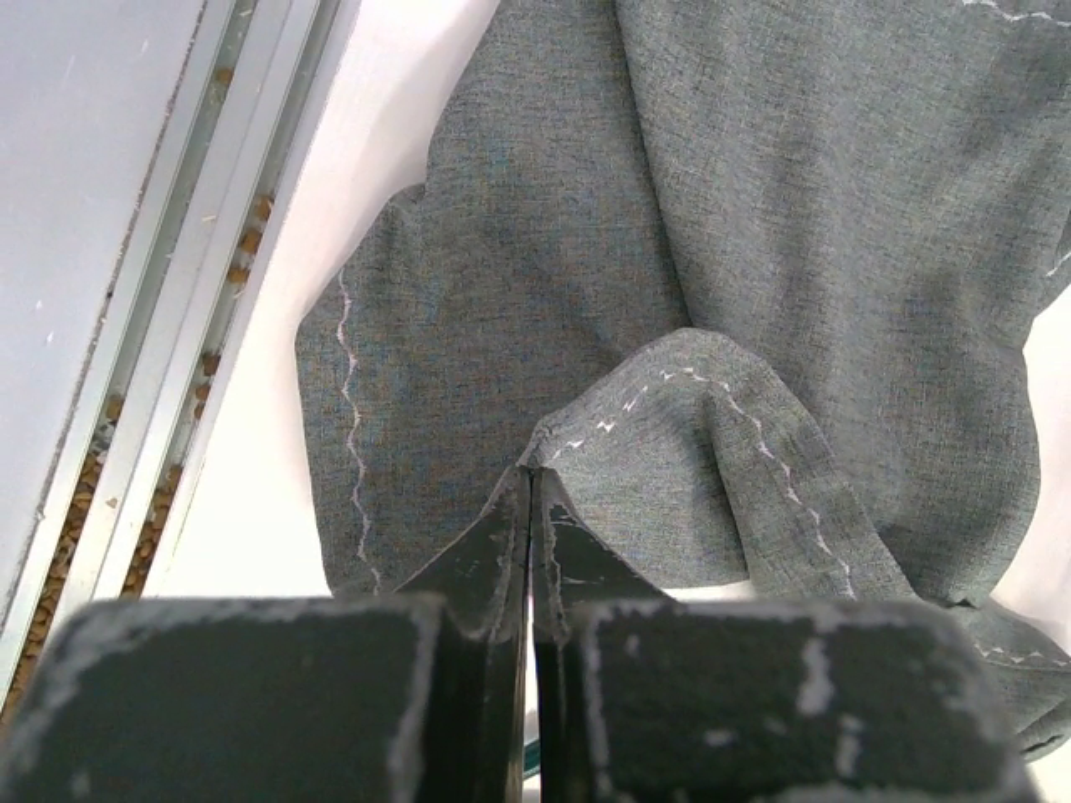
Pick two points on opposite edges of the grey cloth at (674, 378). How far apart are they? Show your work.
Real size ≈ 30.6 cm
Endpoints: (300, 378), (1024, 378)
Apparent size = 1024 - 300 = 724 px
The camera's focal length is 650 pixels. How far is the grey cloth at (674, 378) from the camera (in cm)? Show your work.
Depth = focal length * real size / apparent size = 650 * 30.6 / 724 = 27.5 cm
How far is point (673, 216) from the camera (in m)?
0.262
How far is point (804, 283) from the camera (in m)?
0.276
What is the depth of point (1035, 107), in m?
0.283
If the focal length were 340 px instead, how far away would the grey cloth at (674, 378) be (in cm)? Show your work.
Depth = focal length * real size / apparent size = 340 * 30.6 / 724 = 14.4 cm
